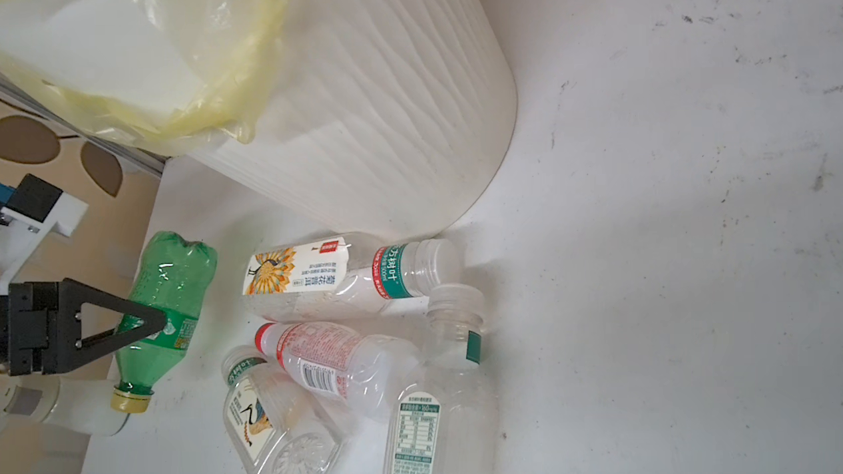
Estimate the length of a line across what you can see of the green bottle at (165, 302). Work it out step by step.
True size ≈ 16.1 cm
Edges: (129, 412), (186, 241)
Apparent size = √((186 − 129)² + (412 − 241)²) = 180 px
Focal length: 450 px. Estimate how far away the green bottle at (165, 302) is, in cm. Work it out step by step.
Depth = focal length × true size ÷ apparent size = 450 × 16.1 ÷ 180 = 40.3 cm
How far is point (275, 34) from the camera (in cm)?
20.2
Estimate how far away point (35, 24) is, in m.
0.18
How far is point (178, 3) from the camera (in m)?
0.17
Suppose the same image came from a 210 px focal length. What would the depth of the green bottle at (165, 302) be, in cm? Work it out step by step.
Depth = focal length × true size ÷ apparent size = 210 × 16.1 ÷ 180 = 18.8 cm
